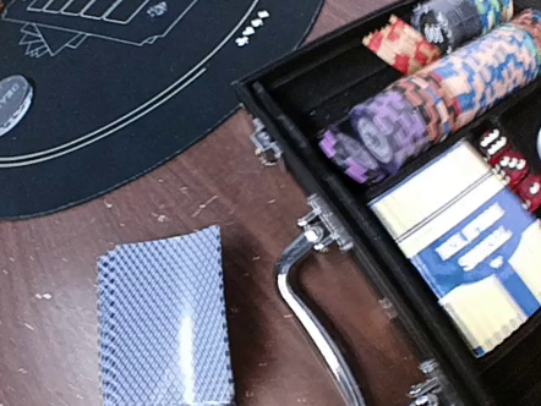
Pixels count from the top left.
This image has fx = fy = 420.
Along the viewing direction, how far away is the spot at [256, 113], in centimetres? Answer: Looks like 22.1 cm.
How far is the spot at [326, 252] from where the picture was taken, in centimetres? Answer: Depth: 21.7 cm.
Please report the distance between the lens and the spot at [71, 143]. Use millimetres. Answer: 278 mm, roughly.
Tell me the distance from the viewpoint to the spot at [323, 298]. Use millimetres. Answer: It's about 207 mm away.
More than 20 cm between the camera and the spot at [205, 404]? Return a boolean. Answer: false
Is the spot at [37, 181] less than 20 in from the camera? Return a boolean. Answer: true
